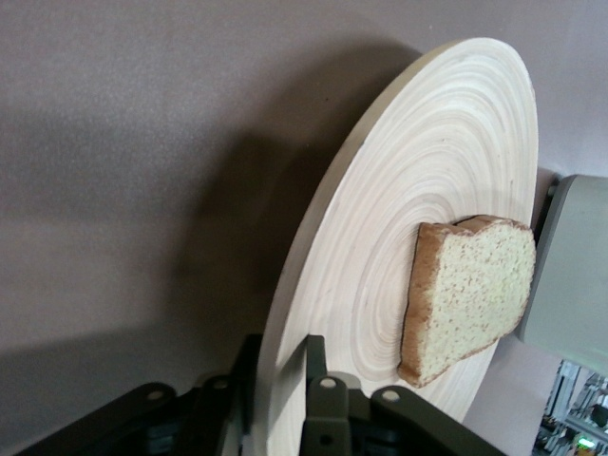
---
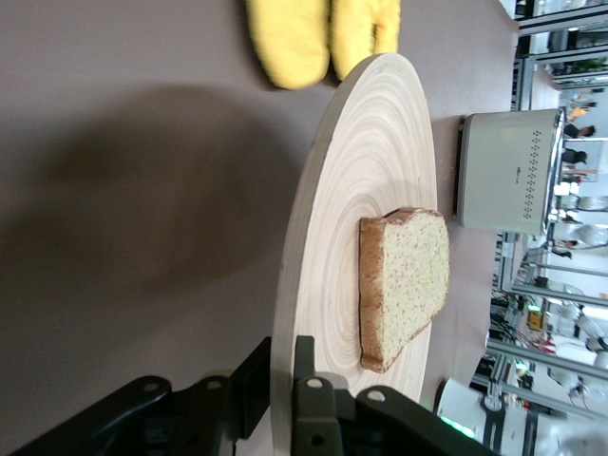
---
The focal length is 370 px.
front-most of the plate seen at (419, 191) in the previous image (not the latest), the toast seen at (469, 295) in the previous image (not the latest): plate
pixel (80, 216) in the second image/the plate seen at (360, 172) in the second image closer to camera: pixel (80, 216) in the second image
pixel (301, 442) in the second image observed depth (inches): 3.3
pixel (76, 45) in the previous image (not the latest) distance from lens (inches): 4.1
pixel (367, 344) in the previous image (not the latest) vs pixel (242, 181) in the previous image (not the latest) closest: pixel (242, 181) in the previous image (not the latest)
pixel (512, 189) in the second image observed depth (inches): 28.5
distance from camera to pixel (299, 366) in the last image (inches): 5.2
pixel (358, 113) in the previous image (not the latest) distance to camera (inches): 7.6
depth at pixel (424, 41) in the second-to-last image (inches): 8.6
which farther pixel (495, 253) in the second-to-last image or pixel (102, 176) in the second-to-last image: pixel (495, 253) in the second-to-last image
